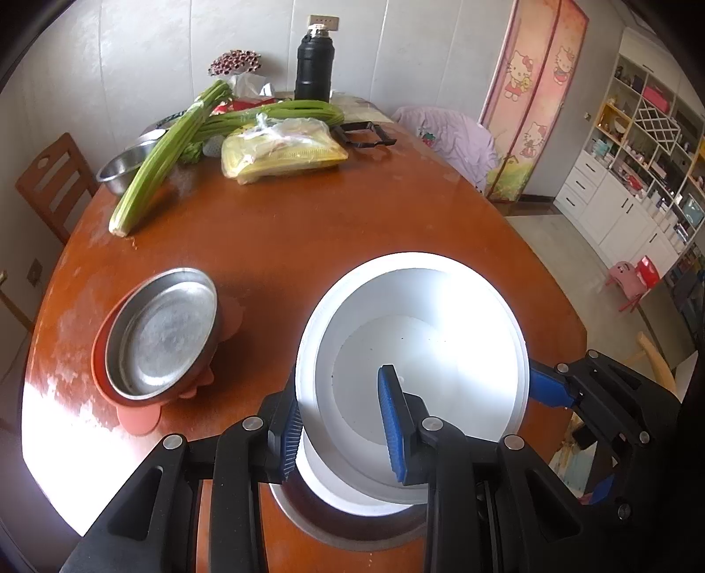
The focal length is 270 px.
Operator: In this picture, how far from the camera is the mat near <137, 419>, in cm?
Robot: About 15.8cm from the camera.
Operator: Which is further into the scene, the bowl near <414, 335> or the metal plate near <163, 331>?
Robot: That would be the metal plate.
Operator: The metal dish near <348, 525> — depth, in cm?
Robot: 13.4cm from the camera.
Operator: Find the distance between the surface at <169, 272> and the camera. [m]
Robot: Close to 0.238m.
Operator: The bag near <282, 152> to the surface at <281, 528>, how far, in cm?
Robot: About 49.2cm, straight-line.
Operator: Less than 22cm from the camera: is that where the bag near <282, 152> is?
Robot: No.
